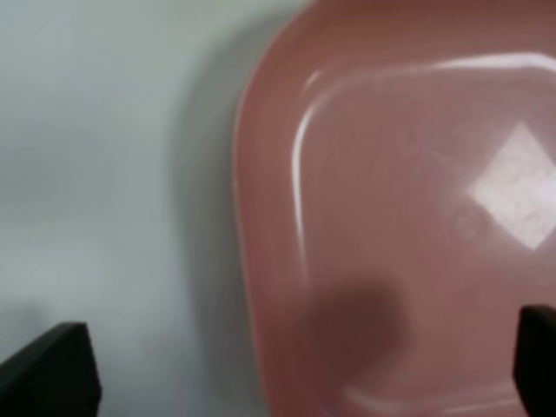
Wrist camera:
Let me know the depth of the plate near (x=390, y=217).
approx. 155 mm

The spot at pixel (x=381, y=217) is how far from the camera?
approx. 155 mm

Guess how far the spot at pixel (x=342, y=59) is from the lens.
approx. 153 mm

